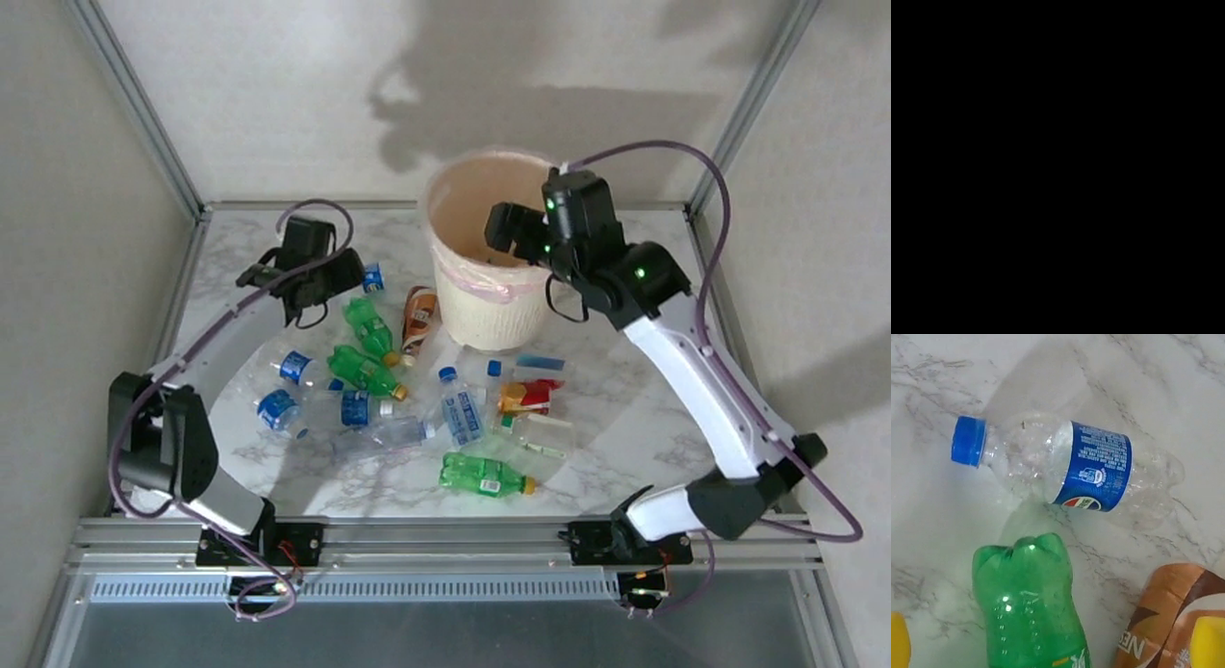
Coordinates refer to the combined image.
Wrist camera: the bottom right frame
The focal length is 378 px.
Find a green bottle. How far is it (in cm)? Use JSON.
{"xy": [1034, 645], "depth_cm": 20.4}
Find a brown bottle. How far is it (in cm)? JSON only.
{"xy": [1163, 654], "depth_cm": 23.8}
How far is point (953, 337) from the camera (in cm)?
27.8
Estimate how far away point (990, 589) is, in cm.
21.0
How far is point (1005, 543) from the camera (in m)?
0.267
